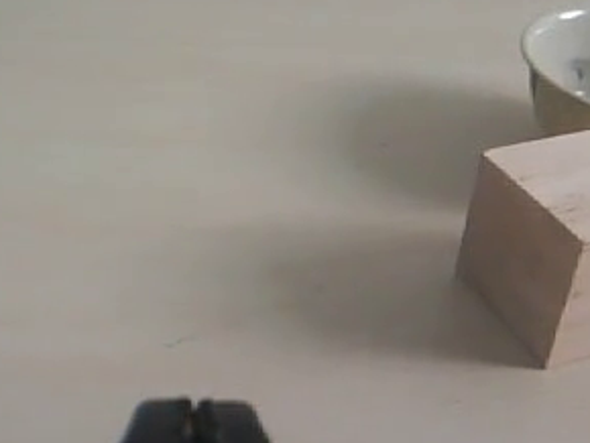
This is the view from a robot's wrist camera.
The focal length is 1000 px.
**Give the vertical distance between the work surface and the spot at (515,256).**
3.2 centimetres.

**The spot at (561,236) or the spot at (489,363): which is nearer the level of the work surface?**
The spot at (489,363).

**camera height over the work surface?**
26.4 centimetres.

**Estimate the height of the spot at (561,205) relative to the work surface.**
6.0 centimetres.

